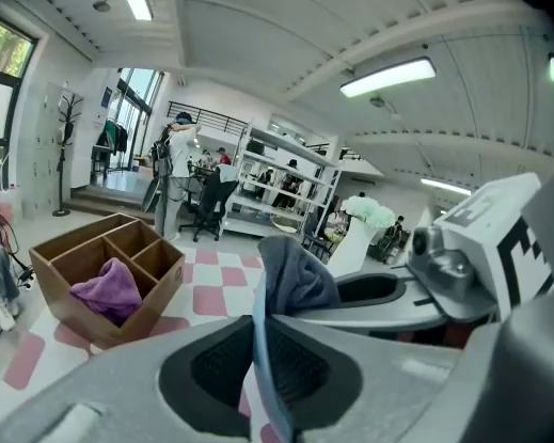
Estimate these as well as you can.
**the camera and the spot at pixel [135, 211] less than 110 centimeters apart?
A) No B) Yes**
A

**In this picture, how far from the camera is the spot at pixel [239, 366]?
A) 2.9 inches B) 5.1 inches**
A

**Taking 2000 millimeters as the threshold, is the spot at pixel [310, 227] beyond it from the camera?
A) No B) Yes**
B

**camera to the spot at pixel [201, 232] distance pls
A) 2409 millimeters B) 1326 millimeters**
A

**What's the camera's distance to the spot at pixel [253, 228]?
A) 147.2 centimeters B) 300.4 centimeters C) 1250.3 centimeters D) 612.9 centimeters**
B

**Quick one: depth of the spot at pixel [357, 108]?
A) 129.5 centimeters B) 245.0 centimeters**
B

